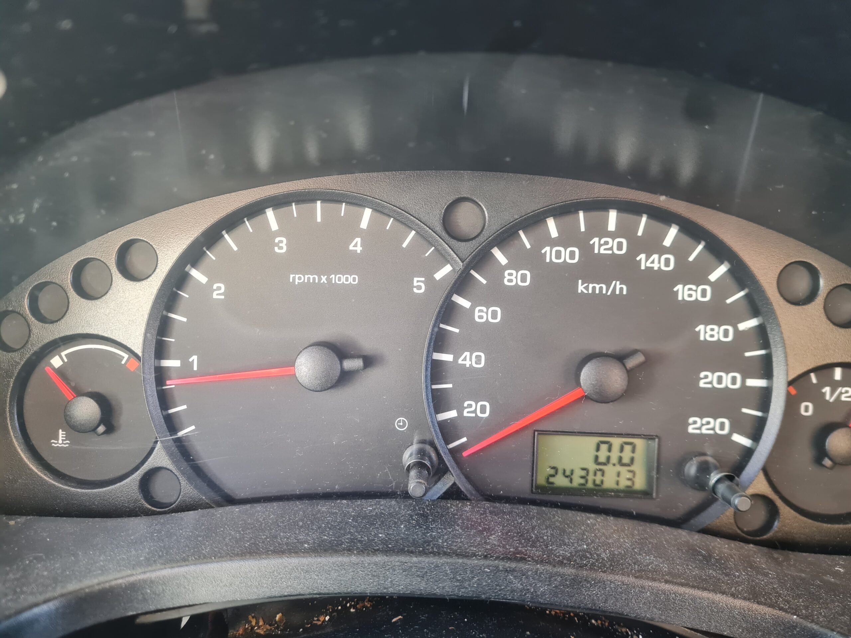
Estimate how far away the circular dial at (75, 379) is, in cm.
21.5
